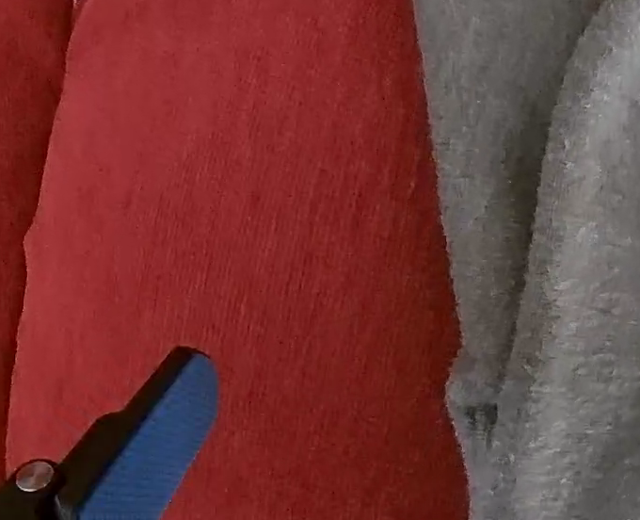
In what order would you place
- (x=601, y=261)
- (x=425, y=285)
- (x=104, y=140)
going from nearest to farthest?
(x=601, y=261), (x=425, y=285), (x=104, y=140)

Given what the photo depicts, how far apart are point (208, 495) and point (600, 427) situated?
109mm

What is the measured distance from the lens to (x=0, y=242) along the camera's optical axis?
0.197 metres

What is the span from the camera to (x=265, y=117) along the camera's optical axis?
162 millimetres

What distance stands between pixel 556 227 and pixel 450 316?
1.57 inches

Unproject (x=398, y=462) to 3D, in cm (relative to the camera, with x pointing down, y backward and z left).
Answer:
(5.4, -14.7, -1.9)

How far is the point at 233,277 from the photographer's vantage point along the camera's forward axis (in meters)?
0.161

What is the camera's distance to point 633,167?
0.117 m

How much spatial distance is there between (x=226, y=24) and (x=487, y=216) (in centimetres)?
10.2

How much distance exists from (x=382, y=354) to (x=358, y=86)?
73mm

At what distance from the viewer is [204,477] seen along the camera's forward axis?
0.160m

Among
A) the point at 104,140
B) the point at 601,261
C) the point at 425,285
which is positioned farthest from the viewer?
the point at 104,140

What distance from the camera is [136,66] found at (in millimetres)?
179

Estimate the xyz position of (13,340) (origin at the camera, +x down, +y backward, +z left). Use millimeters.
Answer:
(33, -199, 118)

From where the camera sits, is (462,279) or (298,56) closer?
(462,279)

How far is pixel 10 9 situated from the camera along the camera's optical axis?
0.193 m

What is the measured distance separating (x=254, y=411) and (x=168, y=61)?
0.357ft

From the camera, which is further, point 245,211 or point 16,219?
point 16,219

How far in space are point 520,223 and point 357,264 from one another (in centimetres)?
4.6

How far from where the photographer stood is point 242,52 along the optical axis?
0.546 feet

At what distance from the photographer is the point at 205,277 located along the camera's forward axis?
163mm

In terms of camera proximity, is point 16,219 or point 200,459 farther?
point 16,219

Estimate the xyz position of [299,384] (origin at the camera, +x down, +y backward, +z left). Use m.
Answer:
(0.033, -0.154, 0.006)
